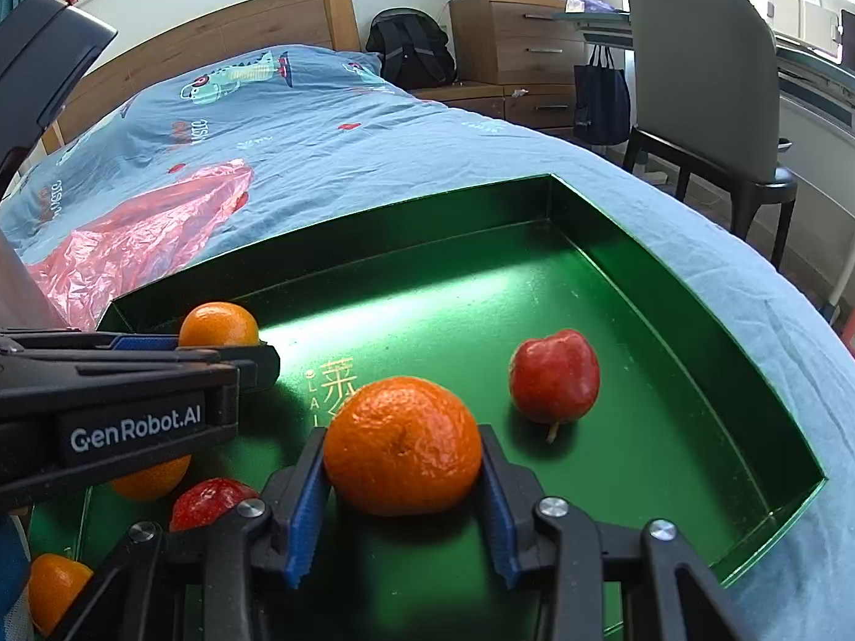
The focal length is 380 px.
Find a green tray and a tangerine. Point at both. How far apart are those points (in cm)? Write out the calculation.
Green tray: pixel (400, 623), depth ≈ 8.9 cm
Tangerine: pixel (403, 445), depth ≈ 8.9 cm
Difference across the image ≈ 5.9 cm
Depth difference = 8.9 - 8.9 = 0.0 cm
Straight-line distance = sqrt(difference across the image^2 + depth difference^2) = sqrt(5.9^2 + 0.0^2) = 5.9 cm
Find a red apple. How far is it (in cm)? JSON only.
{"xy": [554, 372], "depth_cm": 11.3}
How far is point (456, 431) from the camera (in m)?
0.094
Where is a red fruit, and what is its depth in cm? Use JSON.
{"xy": [208, 500], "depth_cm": 9.8}
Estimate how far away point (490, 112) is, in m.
1.306
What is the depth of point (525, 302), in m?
0.176
